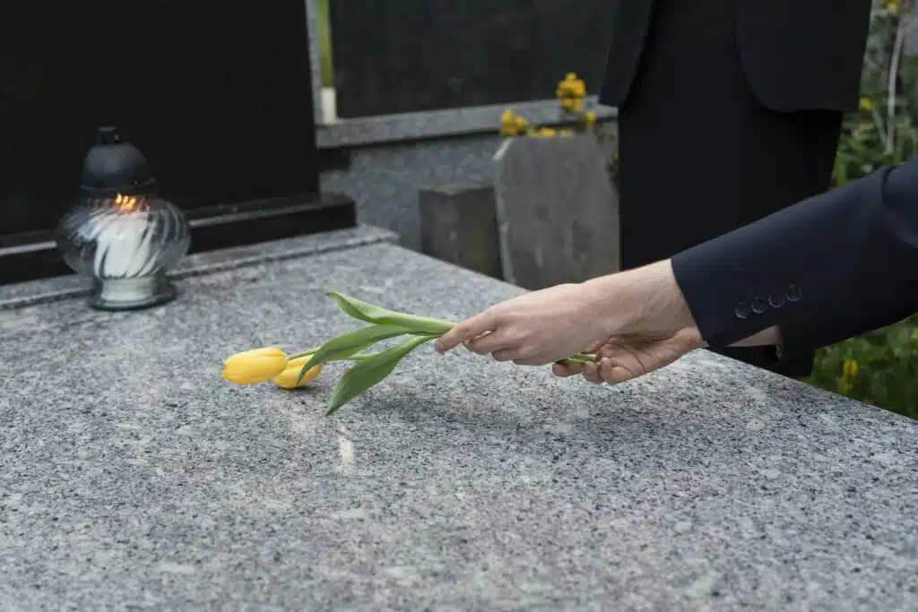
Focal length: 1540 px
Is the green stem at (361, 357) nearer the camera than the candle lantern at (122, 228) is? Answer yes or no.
yes
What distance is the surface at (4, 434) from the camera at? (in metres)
1.42
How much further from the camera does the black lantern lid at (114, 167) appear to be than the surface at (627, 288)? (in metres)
0.41
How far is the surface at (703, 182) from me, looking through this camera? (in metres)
1.91
